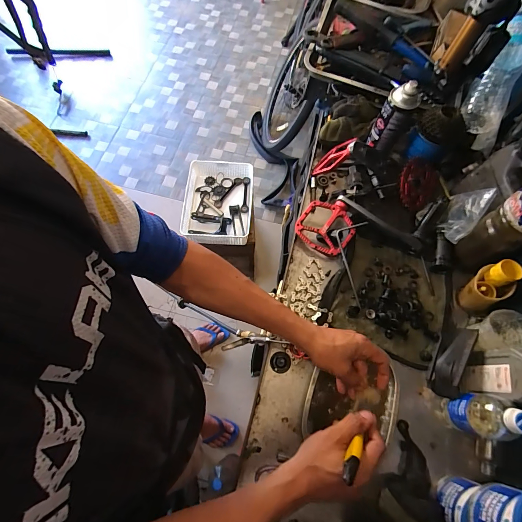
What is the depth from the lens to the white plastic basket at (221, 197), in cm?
120.9
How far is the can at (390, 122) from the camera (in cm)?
67.4
